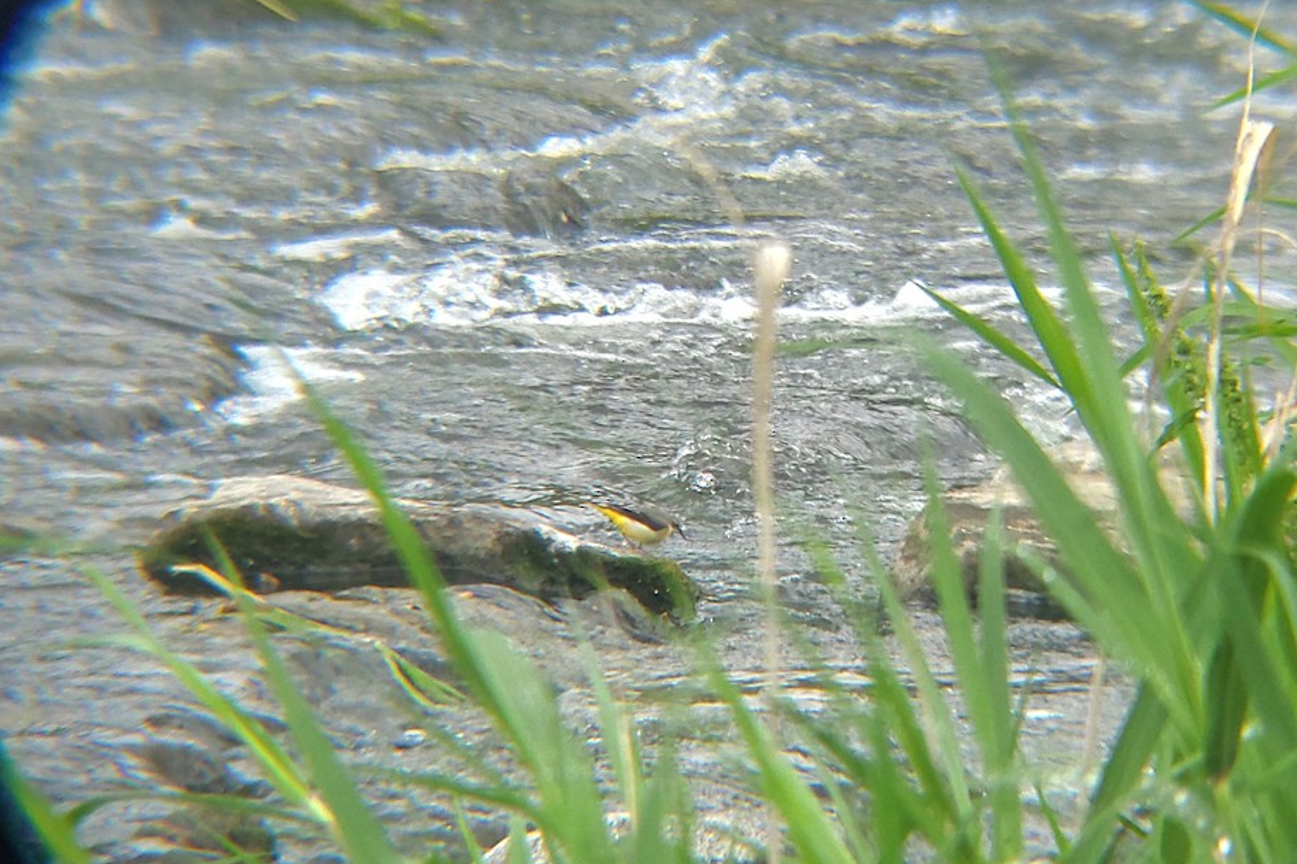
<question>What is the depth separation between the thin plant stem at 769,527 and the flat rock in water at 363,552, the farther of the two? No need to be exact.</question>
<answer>1.5 m</answer>
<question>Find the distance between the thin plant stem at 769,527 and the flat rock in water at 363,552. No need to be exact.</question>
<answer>1.7 m</answer>
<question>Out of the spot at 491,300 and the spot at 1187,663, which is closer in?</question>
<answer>The spot at 1187,663</answer>
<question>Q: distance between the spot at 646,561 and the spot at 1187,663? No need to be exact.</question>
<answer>1.7 m</answer>
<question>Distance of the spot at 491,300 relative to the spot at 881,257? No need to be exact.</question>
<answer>0.9 m</answer>
